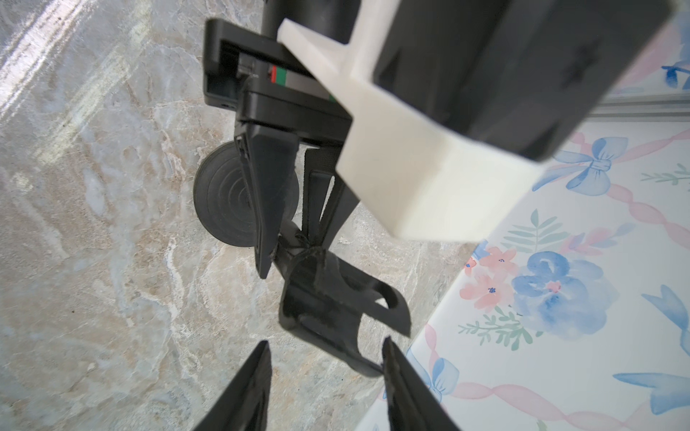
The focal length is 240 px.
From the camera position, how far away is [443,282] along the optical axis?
1.775 ft

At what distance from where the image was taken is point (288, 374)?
395mm

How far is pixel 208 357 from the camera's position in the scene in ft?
1.038

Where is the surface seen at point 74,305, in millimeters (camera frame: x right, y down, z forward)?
(-245, 80, 231)

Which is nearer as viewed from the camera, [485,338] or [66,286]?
[66,286]

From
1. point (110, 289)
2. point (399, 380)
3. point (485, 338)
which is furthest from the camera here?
point (485, 338)

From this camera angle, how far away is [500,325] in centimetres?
49.1

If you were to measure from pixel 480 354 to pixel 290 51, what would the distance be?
0.600 m

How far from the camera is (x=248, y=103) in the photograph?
0.308ft

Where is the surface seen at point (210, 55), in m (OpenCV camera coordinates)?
(-0.045, -0.056, 0.091)

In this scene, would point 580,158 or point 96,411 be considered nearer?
point 96,411

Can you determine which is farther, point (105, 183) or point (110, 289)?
point (110, 289)

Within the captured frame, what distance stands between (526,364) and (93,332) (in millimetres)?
645

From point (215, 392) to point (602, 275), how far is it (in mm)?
668

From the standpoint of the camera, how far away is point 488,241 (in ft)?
1.903

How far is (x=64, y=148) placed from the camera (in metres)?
0.197

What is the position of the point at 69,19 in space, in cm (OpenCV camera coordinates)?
(-19.3, -13.6, 17.9)

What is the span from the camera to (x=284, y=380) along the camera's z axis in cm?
39.4

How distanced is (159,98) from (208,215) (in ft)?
0.360

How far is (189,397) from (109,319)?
14.9 centimetres

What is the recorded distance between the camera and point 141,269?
25.0 centimetres

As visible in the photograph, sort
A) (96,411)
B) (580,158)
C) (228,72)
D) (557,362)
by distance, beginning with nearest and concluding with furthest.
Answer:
(228,72) → (96,411) → (557,362) → (580,158)

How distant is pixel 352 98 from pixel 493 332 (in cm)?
59.7
